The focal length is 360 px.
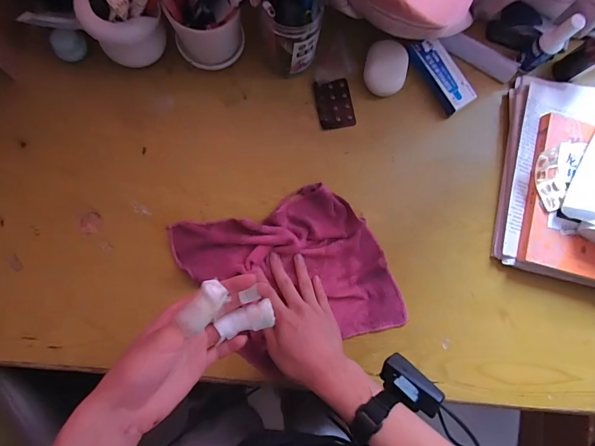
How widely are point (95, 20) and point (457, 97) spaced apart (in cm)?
51.1

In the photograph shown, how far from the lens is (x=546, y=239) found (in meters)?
0.528

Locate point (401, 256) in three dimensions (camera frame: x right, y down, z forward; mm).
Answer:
(158, 51, 549)

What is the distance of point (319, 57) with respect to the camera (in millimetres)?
550

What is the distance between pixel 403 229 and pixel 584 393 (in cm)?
36.4

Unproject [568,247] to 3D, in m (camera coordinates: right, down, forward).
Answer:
(0.396, 0.036, 0.529)

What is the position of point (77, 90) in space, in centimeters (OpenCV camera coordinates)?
(-32.4, -19.4, 53.2)

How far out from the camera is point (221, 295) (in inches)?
11.68

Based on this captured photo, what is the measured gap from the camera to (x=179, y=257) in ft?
1.660

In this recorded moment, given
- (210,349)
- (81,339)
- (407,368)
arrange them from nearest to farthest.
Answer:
(210,349) → (407,368) → (81,339)

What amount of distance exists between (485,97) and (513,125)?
0.062 metres

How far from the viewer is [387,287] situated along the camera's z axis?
528mm

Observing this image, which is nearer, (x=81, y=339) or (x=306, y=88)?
(x=81, y=339)

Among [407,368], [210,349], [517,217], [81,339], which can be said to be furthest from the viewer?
[517,217]

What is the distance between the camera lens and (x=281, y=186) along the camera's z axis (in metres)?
0.549

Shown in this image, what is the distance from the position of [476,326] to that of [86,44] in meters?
0.705

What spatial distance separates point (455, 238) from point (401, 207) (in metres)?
0.097

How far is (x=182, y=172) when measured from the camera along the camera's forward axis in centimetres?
52.6

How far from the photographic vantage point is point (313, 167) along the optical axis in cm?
55.3

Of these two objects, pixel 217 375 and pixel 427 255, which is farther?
pixel 427 255

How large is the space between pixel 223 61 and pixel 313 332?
39.6 cm

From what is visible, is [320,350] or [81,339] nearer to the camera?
[320,350]

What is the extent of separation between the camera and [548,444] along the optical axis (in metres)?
1.106
